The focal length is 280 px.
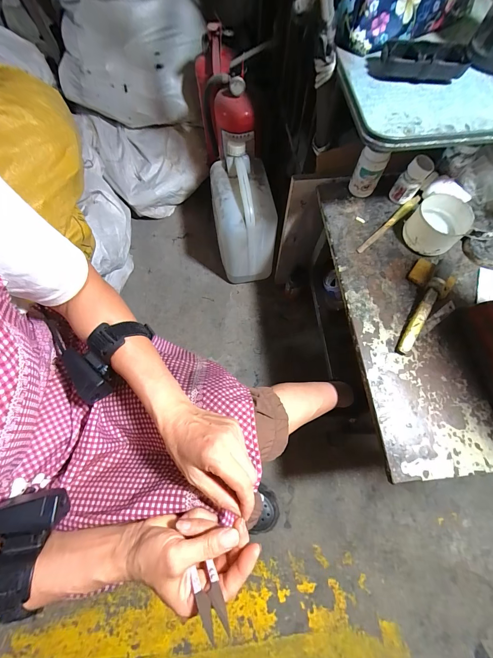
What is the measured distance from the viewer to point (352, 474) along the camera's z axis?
75.1 centimetres

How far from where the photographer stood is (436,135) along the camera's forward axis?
365 mm

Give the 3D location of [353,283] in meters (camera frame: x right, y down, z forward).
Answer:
(0.191, -0.082, 0.504)

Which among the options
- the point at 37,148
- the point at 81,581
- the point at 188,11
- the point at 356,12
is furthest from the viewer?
the point at 188,11

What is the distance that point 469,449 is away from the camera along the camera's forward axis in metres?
0.410

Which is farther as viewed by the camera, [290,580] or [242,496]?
[290,580]

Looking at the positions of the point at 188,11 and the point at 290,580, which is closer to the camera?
the point at 290,580

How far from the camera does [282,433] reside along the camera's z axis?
35.2 centimetres

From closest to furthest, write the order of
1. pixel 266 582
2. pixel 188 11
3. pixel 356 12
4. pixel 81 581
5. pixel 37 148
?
pixel 81 581 → pixel 356 12 → pixel 37 148 → pixel 266 582 → pixel 188 11

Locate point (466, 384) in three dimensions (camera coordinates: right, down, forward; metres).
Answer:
(0.348, 0.087, 0.447)

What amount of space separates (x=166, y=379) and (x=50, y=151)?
1.726ft

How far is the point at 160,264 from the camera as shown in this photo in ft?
3.202

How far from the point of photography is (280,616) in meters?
0.653

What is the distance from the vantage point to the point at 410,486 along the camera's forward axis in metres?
0.763

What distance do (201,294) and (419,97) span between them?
70.1 cm

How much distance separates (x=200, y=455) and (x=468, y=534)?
2.717 feet

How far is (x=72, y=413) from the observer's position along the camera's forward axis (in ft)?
1.182

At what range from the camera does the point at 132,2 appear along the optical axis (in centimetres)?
72.3

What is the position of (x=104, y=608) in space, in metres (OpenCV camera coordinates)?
(-0.334, 0.658, 0.665)

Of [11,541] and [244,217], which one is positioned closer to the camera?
[11,541]

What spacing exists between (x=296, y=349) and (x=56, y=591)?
731 millimetres

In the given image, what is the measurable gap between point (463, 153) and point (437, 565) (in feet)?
2.937

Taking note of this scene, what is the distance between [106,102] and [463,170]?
95.9cm
